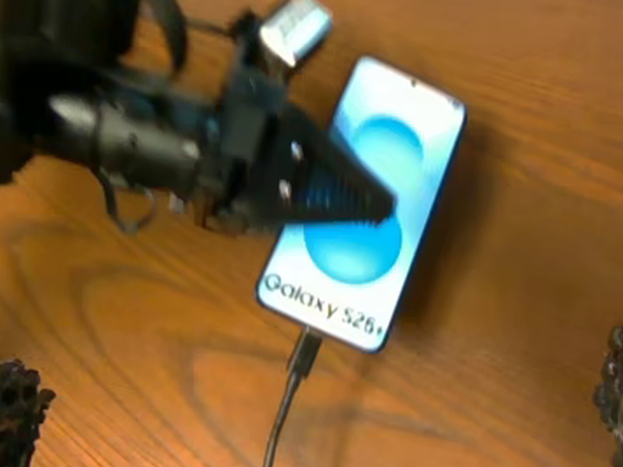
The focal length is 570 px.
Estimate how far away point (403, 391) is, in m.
0.338
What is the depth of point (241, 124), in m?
0.260
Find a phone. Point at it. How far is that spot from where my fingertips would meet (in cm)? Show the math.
Where the fingertips would meet: at (298, 398), depth ≈ 9.5 cm
Phone: at (334, 277), depth ≈ 29.8 cm
Forward = object depth − fingertip depth = 29.8 − 9.5 = 20.3 cm
Right of the fingertips ≈ 1.8 cm
Down from the fingertips ≈ 1.1 cm
Total distance = √(forward² + right² + down²) = √(20.3² + 1.8² + 1.1²) = 20.4 cm
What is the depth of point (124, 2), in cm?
25.1
